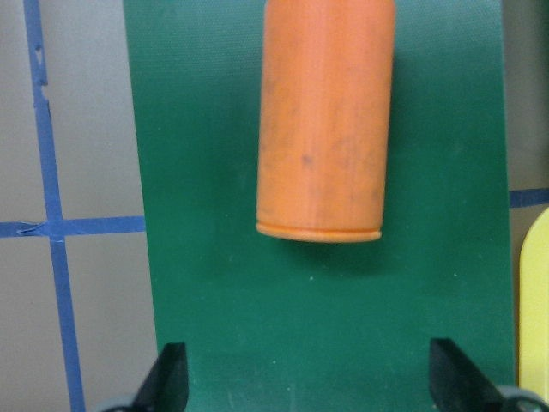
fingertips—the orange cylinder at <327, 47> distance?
11.3 cm
